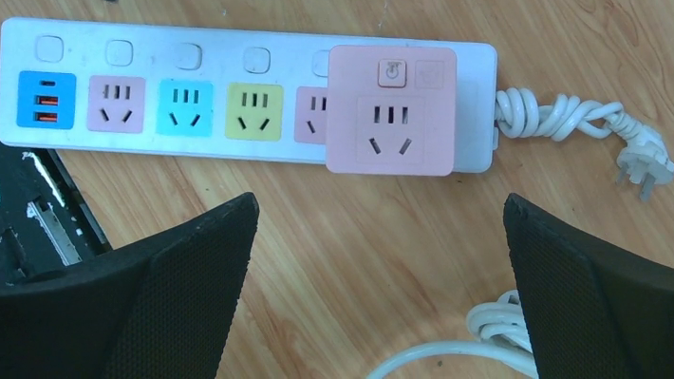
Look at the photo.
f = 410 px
Under 9.2 inches from my fingertips to the white power strip seen at (191, 61)? Format: JSON
Answer:
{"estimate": true}
left/right distance from the fingertips to the plug seen at (644, 161)
Report lengths in inches. Format: JSON Count left as positive.
Answer:
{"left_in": -6}
The plug seen at (644, 161): how far in front of the fingers, along the direction the hand points (inches)? Format: JSON
Answer:
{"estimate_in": 3}
